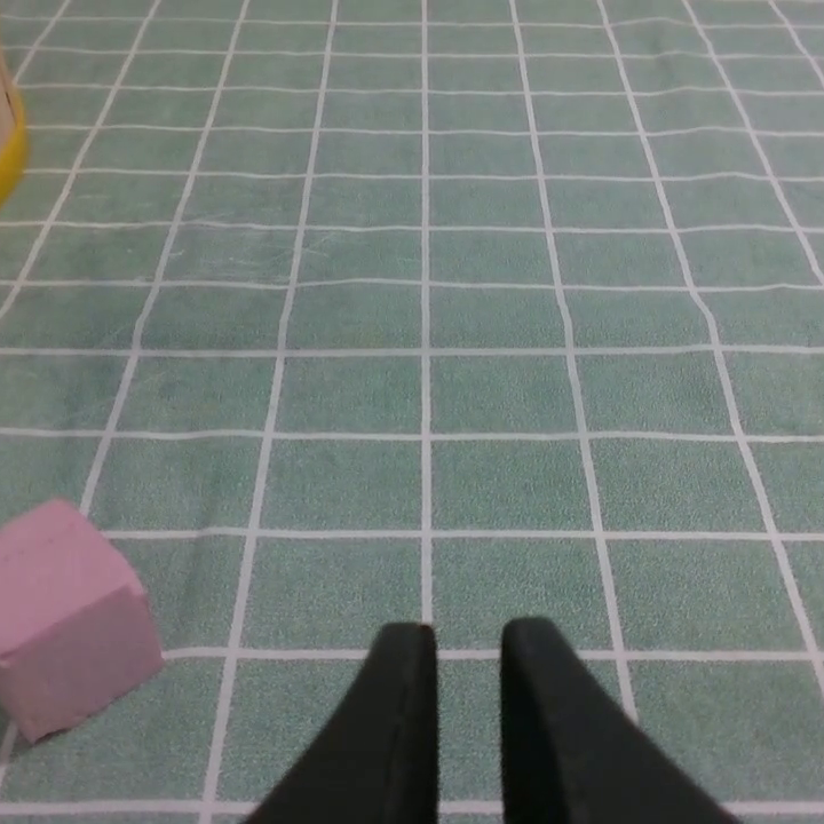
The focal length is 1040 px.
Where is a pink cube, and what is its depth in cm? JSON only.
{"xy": [42, 599], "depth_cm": 19.6}
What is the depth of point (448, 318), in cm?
32.1
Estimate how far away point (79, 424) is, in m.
0.29
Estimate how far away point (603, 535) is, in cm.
25.7
